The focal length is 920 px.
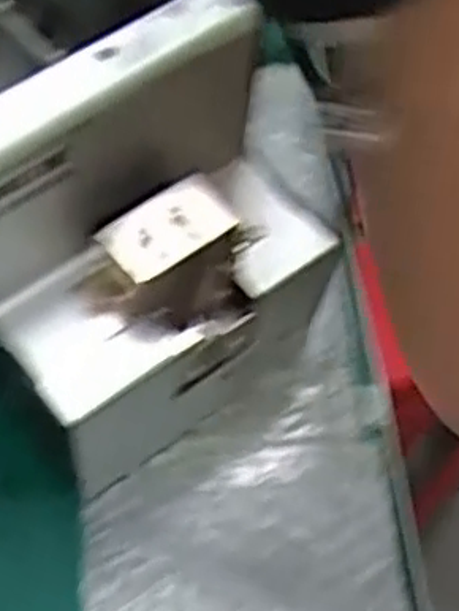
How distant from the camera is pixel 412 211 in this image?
0.890ft

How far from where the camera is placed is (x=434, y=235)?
27.7cm

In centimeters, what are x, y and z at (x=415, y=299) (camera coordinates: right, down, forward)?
(5.9, -0.1, 29.8)

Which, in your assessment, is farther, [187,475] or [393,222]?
[187,475]

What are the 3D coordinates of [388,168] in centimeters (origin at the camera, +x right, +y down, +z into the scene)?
(4.3, -3.7, 26.0)

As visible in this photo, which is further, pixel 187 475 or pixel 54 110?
pixel 187 475

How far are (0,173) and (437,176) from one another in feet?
0.411

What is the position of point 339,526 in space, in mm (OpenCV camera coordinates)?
(44, 88, 365)

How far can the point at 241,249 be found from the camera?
0.338 metres

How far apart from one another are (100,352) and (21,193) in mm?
61

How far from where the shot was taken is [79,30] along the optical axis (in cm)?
38.3

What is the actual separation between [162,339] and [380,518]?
4.76 inches

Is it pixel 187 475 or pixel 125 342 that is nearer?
pixel 125 342

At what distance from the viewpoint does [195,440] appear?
15.05 inches

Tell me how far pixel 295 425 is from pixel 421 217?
0.147m

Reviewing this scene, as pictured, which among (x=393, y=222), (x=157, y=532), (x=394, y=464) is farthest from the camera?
(x=394, y=464)

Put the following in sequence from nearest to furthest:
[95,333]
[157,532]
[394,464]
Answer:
[95,333] → [157,532] → [394,464]

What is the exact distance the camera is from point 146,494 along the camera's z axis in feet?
1.200

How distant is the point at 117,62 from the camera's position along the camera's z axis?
0.962 feet

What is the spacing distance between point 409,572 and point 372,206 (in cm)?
16.1

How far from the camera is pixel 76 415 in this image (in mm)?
303

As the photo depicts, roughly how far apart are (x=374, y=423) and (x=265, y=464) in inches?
2.04

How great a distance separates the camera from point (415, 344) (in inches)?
12.26
